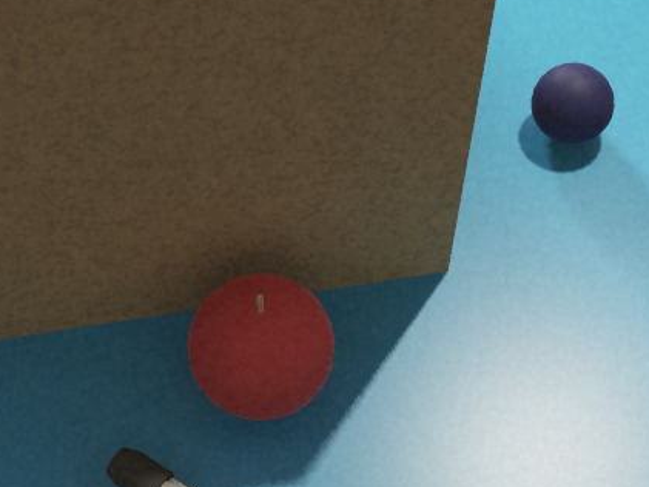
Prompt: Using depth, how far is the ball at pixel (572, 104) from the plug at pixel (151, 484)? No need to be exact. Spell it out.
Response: ten inches

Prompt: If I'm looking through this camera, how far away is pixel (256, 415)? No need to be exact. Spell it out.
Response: twenty-two inches

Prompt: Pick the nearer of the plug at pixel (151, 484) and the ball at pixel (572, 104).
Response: the plug

